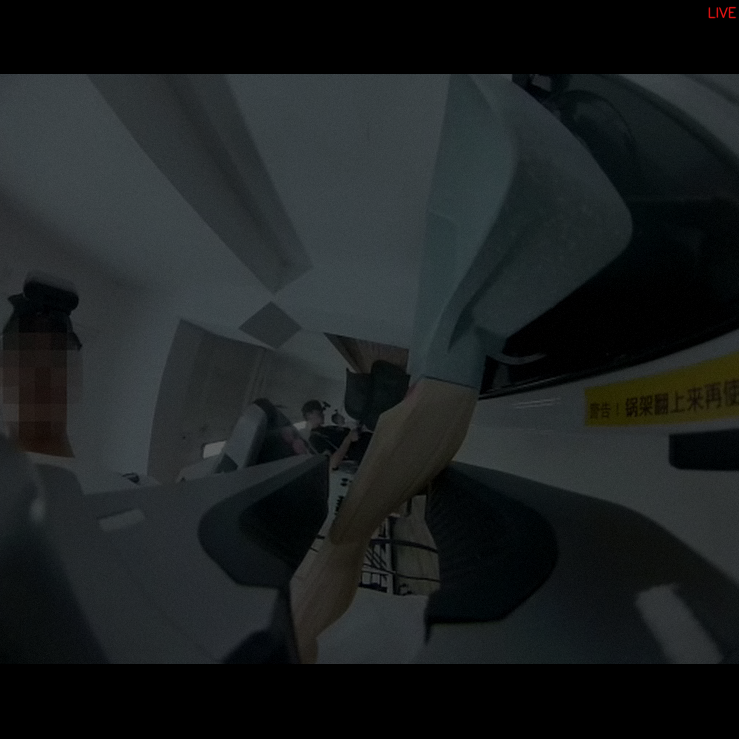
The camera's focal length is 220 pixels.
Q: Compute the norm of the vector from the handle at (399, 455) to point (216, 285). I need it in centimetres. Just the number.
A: 116
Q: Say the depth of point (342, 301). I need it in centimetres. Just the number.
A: 84
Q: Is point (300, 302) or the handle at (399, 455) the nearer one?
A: handle at (399, 455)
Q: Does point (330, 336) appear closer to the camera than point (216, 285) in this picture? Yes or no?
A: No.
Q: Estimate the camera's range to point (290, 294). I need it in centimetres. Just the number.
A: 86
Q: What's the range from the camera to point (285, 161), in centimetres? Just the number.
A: 38
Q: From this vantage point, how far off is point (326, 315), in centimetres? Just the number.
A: 93
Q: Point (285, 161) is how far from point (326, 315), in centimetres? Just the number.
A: 60
